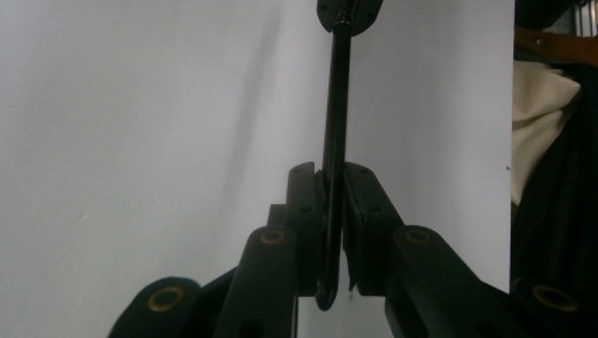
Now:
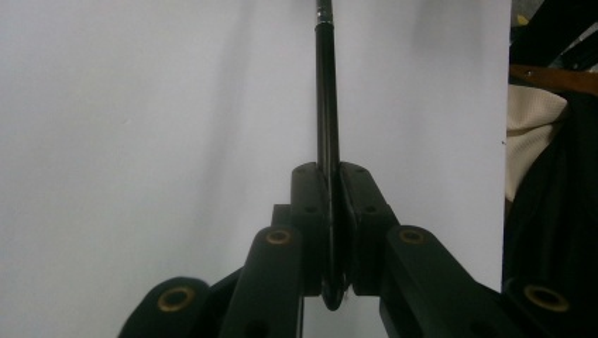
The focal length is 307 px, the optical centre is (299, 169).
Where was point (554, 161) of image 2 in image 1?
[565, 157]
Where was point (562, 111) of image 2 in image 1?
[574, 97]
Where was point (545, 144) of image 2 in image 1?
[554, 132]
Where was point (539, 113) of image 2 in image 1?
[548, 100]
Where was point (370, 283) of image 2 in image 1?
on the gripper
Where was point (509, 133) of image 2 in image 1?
[515, 124]
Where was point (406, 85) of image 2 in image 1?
[396, 109]
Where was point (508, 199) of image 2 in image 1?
[514, 202]
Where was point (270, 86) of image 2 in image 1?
[239, 137]
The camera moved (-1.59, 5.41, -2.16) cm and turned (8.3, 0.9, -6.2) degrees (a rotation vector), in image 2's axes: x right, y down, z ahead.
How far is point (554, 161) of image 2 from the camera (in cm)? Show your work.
In image 1: (565, 157)
Lens distortion: small
Without the rotation = (565, 157) rotated by (-8.3, -0.9, 6.2) degrees = (557, 230)
Disparity in y = 230 − 161 = 69 px
Pixels from centre = 230 − 169 = 61 px
Depth = (focal length × move down − pixels from centre × move ahead) ÷ disparity = (307 × 5.41 − 61 × (-2.16)) ÷ 69 = (1660.87 − (-131.76)) ÷ 69 = 1792.63 ÷ 69 = 26.0 cm
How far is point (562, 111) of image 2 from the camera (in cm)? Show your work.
In image 1: (574, 97)
Lens distortion: small
Without the rotation = (574, 97) rotated by (-8.3, -0.9, 6.2) degrees = (565, 172)
Disparity in y = 172 − 111 = 61 px
Pixels from centre = 172 − 169 = 3 px
Depth = (focal length × move down − pixels from centre × move ahead) ÷ disparity = (307 × 5.41 − 3 × (-2.16)) ÷ 61 = (1660.87 − (-6.48)) ÷ 61 = 1667.35 ÷ 61 = 27.3 cm
